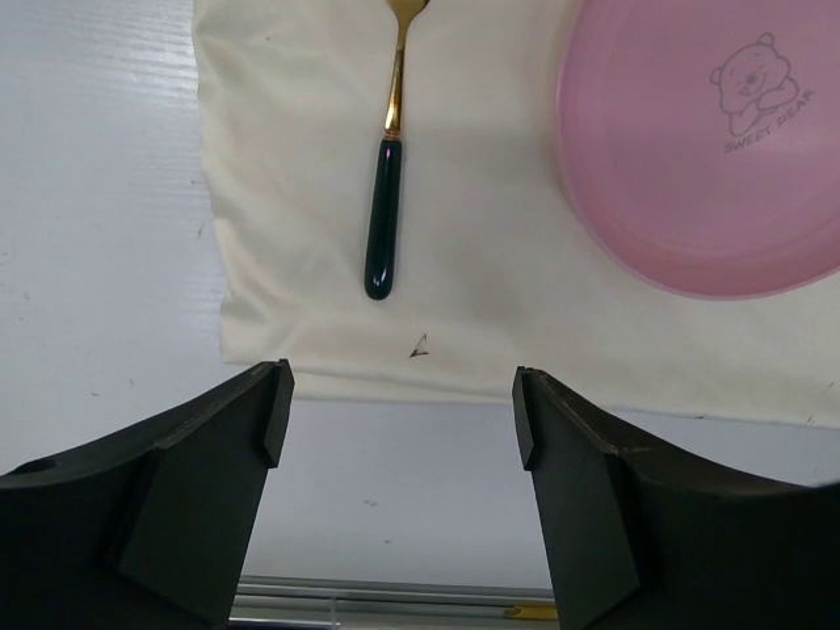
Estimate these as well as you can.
From the fingertips, the distance to the dark green handle at (385, 236) comes to 5.1 inches.
The lateral move that lines the hand up with the plate at (709, 145) is 5.8 inches right.
